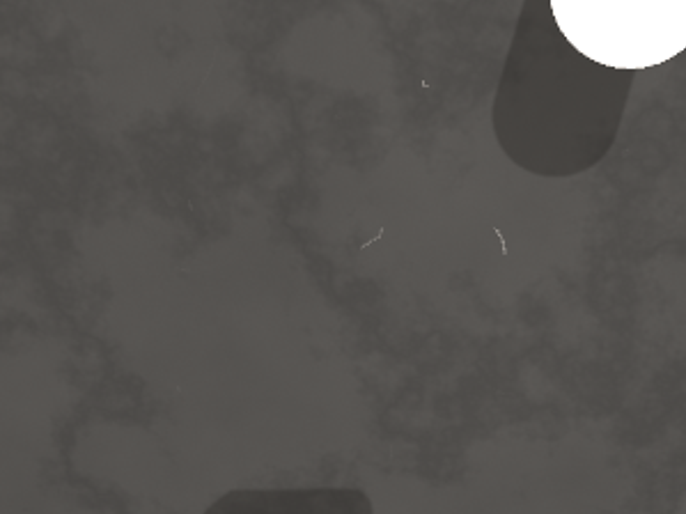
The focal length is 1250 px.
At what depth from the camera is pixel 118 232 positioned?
380mm

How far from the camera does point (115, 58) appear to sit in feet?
1.179

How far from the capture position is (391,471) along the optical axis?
39.9 cm

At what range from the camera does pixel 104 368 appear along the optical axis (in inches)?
15.71

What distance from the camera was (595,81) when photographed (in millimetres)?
340
